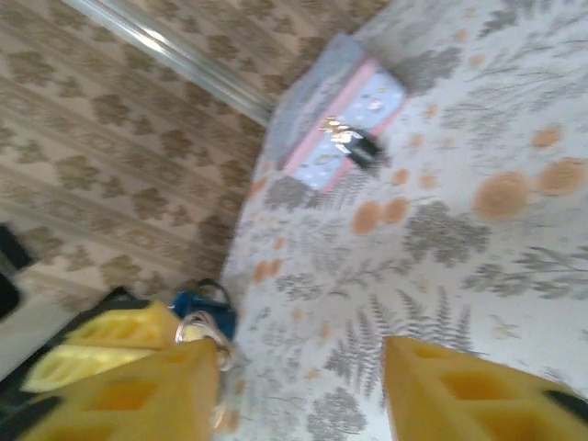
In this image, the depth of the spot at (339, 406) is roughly 32.2 centimetres.
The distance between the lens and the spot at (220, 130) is 81.3 centimetres.
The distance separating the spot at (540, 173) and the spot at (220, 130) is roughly 67.7 centimetres.
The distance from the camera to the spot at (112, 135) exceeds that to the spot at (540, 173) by 41.9 centimetres.
